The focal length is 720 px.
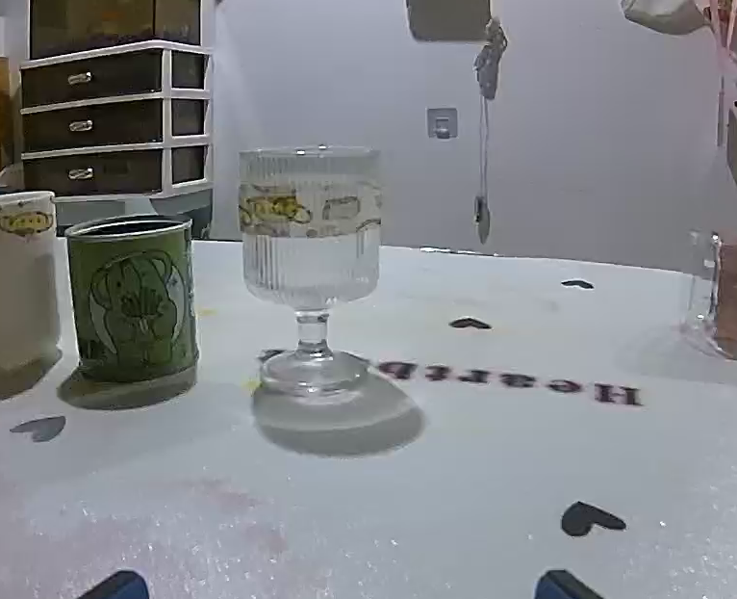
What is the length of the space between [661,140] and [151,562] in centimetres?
117.3

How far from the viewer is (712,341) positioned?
44.1 centimetres

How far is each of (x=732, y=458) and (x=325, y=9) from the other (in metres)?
1.187

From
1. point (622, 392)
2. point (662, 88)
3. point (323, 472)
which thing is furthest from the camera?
point (662, 88)

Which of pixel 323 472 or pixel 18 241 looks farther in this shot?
pixel 18 241

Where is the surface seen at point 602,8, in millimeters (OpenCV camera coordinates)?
(406, -520, 1137)

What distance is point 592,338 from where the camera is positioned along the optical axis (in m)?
0.456

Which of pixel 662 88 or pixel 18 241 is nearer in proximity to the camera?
pixel 18 241

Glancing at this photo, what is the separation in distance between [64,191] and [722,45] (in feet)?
3.961

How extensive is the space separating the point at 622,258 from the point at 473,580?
3.660 ft

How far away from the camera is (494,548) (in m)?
0.227

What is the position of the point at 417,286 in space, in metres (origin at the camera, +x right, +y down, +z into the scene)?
(0.039, -0.011, 0.577)

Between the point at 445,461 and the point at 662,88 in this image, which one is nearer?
the point at 445,461

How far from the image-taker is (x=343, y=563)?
0.218 metres

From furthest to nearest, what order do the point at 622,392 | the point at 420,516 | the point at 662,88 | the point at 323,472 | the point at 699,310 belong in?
the point at 662,88, the point at 699,310, the point at 622,392, the point at 323,472, the point at 420,516

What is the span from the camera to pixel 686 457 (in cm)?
28.9

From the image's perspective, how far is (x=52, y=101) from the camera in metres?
1.219

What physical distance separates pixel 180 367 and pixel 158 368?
15mm

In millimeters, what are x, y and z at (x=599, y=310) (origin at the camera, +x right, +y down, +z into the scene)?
(173, 5, 518)

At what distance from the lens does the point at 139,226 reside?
0.409 metres

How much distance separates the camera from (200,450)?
0.295 meters

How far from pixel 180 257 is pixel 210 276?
240 mm

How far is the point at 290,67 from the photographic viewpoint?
1.320 m
